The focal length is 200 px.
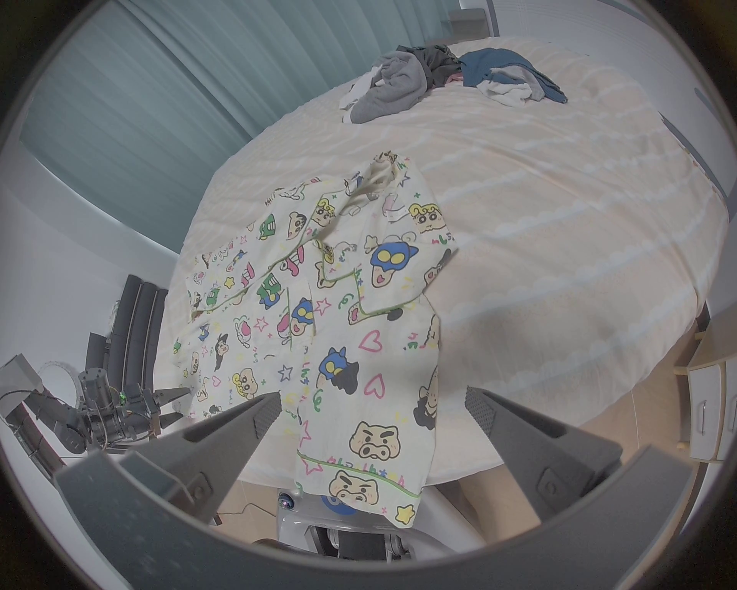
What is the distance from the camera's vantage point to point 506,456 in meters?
0.06

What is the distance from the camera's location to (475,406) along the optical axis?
0.08 metres

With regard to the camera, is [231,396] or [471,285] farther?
[231,396]

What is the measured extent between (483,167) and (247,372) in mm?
441

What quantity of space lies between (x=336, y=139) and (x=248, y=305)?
433 millimetres

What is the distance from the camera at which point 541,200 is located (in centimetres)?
17.8

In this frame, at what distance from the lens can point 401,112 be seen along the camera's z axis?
1.205 ft

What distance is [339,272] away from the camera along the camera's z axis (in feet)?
0.79

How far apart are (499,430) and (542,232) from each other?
0.698ft

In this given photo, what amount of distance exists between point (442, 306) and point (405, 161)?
21.6 centimetres

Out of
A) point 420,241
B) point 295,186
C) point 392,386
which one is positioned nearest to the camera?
point 392,386

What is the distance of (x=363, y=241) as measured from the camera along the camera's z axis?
243 mm

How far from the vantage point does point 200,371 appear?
0.973 ft

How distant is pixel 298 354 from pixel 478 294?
0.21 m

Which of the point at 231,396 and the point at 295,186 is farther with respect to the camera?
the point at 295,186

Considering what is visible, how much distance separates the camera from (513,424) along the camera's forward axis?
55 millimetres

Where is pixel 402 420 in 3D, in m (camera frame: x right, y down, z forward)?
(0.033, 0.115, 0.164)

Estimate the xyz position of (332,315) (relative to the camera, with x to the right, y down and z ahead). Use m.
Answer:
(-0.040, 0.023, 0.225)

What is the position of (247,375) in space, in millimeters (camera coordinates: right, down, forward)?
(-169, 114, 243)

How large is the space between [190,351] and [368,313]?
16.15 inches

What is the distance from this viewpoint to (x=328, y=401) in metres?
0.18

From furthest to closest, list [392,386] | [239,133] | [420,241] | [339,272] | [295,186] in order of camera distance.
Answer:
1. [239,133]
2. [295,186]
3. [339,272]
4. [420,241]
5. [392,386]

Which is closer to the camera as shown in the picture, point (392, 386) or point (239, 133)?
point (392, 386)
